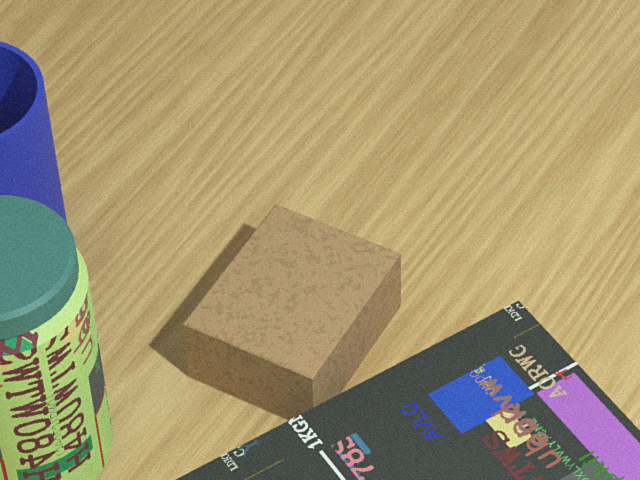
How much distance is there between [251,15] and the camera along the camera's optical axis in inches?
45.50

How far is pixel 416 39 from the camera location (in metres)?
1.140

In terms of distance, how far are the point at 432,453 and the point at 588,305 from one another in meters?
0.131

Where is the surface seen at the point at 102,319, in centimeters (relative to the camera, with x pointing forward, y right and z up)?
(101.6, -10.2, -3.7)

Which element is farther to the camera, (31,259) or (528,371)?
(528,371)

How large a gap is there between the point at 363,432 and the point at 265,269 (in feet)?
0.309

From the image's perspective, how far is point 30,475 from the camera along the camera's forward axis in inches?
36.14

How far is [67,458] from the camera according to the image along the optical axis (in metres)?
0.920

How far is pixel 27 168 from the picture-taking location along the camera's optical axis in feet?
3.230

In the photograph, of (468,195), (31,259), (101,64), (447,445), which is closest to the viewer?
(31,259)

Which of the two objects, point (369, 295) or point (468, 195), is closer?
point (369, 295)

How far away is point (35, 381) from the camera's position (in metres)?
0.875

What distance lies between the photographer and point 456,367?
3.149ft

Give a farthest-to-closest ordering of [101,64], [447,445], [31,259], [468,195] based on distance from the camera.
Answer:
[101,64] → [468,195] → [447,445] → [31,259]

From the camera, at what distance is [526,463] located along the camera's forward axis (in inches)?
36.37

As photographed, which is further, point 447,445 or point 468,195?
point 468,195

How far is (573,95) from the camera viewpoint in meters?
1.109

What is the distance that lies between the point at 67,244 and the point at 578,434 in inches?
9.35

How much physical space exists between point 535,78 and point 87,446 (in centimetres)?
33.3

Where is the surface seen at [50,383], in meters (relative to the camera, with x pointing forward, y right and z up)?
(0.881, -0.110, -0.059)

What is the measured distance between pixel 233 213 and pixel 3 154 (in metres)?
0.137

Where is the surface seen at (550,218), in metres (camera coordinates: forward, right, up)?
(1.052, 0.112, 0.010)

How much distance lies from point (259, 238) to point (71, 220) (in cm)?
11.4
